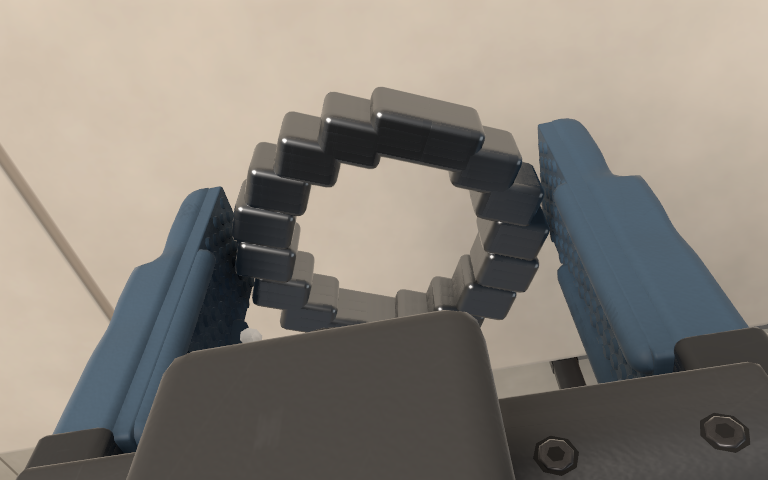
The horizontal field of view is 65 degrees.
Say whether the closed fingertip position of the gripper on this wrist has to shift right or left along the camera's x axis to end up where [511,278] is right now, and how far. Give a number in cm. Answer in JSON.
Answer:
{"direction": "right", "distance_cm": 3.1}

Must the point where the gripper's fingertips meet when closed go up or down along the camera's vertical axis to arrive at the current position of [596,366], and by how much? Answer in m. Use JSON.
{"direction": "down", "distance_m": 0.035}

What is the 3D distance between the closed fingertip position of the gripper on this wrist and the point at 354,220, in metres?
0.173

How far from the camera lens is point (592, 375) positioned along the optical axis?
1600 millimetres

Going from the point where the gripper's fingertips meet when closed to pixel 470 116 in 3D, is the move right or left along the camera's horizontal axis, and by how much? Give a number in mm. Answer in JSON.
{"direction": "right", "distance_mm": 18}

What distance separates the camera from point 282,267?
14.4cm

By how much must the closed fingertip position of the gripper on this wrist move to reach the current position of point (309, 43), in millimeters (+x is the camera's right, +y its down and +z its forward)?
(-34, -78, 113)

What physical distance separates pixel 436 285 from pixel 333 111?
5.9 centimetres

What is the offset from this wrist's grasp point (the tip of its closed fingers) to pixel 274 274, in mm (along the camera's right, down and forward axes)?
(-27, 19, -13)

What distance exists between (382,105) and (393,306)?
0.062m

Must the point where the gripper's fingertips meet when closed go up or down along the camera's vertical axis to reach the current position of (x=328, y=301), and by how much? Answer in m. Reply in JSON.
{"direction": "down", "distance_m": 0.026}

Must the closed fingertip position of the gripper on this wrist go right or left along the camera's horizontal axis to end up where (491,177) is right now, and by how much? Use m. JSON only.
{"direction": "right", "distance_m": 0.023}

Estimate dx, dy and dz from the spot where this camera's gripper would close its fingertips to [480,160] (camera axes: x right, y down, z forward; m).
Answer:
(0.020, -0.006, -0.031)

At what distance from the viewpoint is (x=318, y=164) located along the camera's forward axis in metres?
0.127

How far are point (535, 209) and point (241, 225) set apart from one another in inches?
2.62

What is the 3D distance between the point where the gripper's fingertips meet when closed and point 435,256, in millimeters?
192

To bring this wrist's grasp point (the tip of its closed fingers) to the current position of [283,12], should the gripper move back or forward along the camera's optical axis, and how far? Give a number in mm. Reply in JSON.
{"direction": "forward", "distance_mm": 105}

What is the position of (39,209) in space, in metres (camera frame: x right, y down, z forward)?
(-0.184, -0.016, 0.320)

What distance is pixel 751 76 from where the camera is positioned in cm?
28.6

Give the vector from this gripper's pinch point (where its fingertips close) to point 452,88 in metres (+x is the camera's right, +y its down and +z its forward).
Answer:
(0.032, -0.062, 0.128)
